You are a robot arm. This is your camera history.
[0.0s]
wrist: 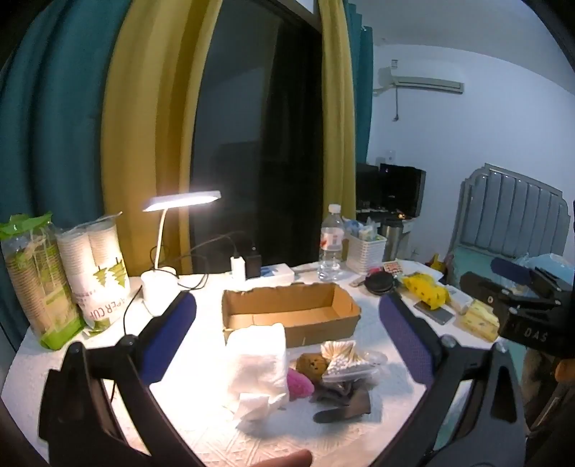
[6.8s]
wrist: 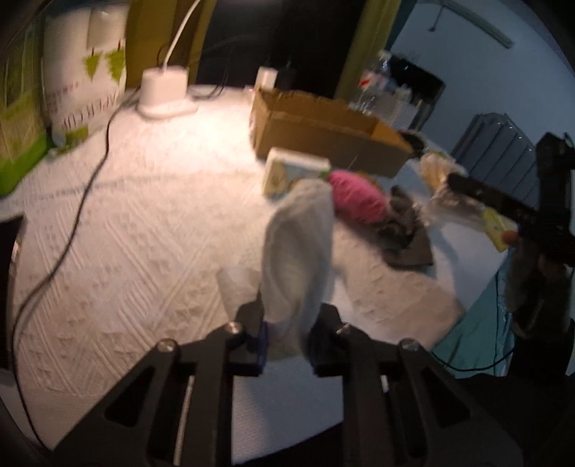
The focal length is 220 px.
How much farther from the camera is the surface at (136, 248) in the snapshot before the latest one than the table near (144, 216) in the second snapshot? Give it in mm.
358 mm
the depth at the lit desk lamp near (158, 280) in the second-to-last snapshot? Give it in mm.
434 mm
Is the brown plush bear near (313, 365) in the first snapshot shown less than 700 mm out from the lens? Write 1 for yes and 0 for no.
1
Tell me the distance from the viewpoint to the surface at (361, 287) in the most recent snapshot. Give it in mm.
194 mm
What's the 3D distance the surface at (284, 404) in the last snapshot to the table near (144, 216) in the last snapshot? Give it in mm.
190 mm
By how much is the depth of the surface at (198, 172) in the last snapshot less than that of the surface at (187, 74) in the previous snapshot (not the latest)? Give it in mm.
265 mm
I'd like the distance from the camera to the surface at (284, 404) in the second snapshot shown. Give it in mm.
115 mm
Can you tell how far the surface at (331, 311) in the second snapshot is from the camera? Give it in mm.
95 mm
